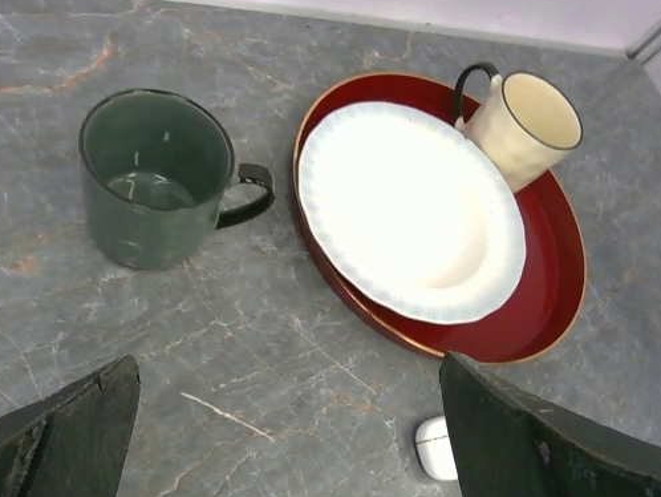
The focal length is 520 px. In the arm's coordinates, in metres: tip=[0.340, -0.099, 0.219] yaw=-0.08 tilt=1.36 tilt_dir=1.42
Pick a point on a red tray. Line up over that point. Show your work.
Red tray: pixel (543, 308)
Where the gripper would land: (189, 475)
Error right in the picture ≈ 0.313 m
Error up in the picture ≈ 0.160 m
Picture right, in the arm's axes = (cos(yaw), sin(yaw)) = (cos(-0.08), sin(-0.08)) = (0.997, -0.080)
Picture up, in the arm's axes = (-sin(yaw), cos(yaw)) = (0.080, 0.997)
Move = error right × picture right + error up × picture up = 0.313 × (0.997, -0.080) + 0.160 × (0.080, 0.997) = (0.325, 0.134) m
Goal = tip + move = (0.340, -0.099) + (0.325, 0.134) = (0.665, 0.035) m
Length of the move = √(0.325² + 0.134²) = 0.352 m
Lined up to begin with (within 0.02 m)? 0.352 ≥ 0.02, so no
